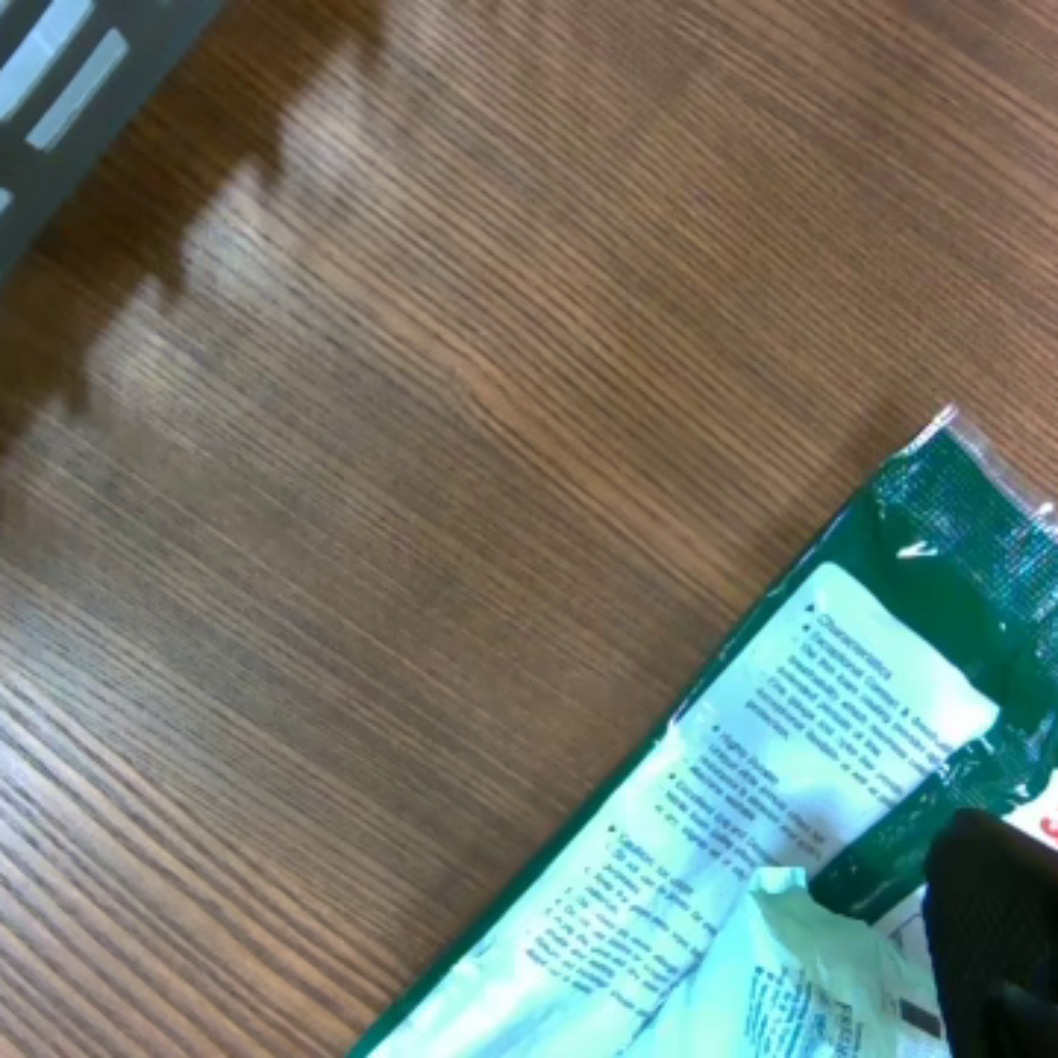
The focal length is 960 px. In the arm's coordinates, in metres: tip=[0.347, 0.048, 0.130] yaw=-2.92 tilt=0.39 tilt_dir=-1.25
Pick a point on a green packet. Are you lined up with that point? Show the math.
Green packet: at (944, 677)
Going straight down, the gripper lands at: (461, 631)
Gap right in the image ≈ 0.113 m
Gap up in the image ≈ -0.007 m
Image right, in the arm's axes = (cos(yaw), sin(yaw)) = (cos(-2.92), sin(-2.92)) = (-0.976, -0.220)
Image up, in the arm's axes = (-sin(yaw), cos(yaw)) = (0.220, -0.976)
Move = gap right × image right + gap up × image up = 0.113 × (-0.976, -0.220) + (-0.007) × (0.220, -0.976) = (-0.112, -0.018) m
Goal = tip + move = (0.347, 0.048) + (-0.112, -0.018) = (0.235, 0.030) m
Distance to move = √((-0.112)² + (-0.018)²) = 0.113 m
Lined up (within 0.02 m)? 0.113 ≥ 0.02, so no
